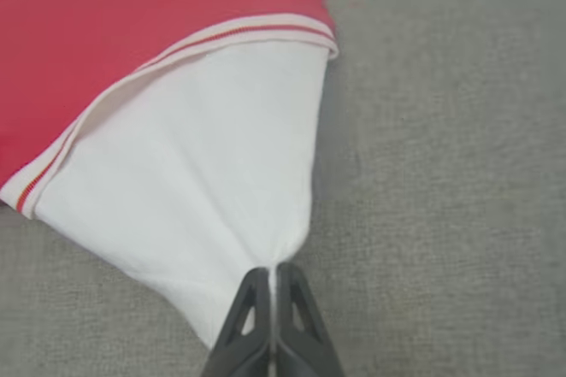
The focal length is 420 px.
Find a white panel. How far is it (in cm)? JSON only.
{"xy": [197, 182], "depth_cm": 14.3}
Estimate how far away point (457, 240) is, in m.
0.130
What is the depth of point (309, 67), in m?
0.158
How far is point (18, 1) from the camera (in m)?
0.252
